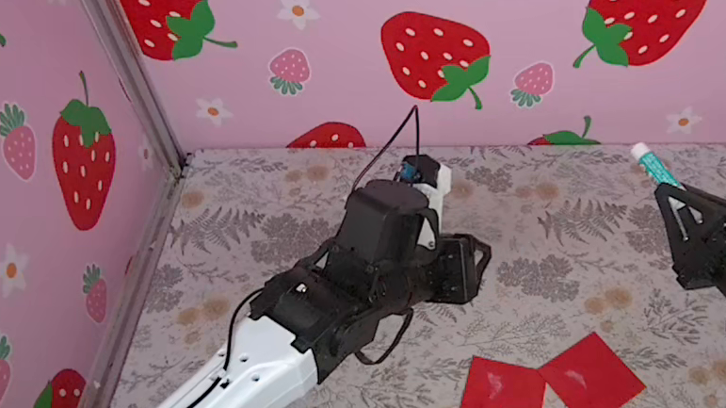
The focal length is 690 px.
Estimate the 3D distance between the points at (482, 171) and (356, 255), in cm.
67.3
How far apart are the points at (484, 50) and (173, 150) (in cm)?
58.9
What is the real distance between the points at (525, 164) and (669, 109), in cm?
26.8
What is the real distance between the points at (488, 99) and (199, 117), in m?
0.51
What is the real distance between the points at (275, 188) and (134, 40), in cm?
31.8
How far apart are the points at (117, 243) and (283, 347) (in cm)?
79.3
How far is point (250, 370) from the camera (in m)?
0.49
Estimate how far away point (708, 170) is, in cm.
122.9
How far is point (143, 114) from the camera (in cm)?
116.4
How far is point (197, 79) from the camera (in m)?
1.13
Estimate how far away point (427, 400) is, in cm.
94.6
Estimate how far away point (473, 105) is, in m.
1.20
